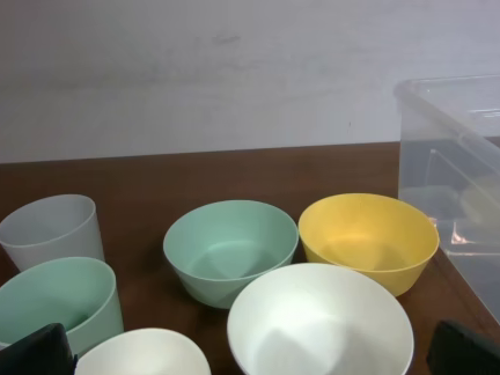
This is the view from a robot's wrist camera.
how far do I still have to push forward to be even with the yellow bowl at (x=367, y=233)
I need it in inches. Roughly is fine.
Approximately 11 in
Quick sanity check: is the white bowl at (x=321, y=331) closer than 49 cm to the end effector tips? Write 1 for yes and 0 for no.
1
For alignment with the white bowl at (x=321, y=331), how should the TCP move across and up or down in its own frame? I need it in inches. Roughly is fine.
2 in right and 5 in down
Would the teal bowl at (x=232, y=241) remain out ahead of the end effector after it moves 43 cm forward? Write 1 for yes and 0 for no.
0
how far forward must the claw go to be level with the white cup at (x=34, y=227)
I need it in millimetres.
Approximately 215 mm
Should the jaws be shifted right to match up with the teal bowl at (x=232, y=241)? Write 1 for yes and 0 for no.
0
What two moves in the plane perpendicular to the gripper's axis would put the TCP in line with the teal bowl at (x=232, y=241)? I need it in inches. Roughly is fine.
1 in left and 5 in down
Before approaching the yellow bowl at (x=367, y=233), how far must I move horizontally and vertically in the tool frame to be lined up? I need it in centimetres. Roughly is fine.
12 cm right and 12 cm down
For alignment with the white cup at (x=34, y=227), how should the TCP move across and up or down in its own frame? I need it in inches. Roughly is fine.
8 in left and 3 in down
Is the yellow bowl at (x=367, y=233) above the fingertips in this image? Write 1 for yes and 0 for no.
1
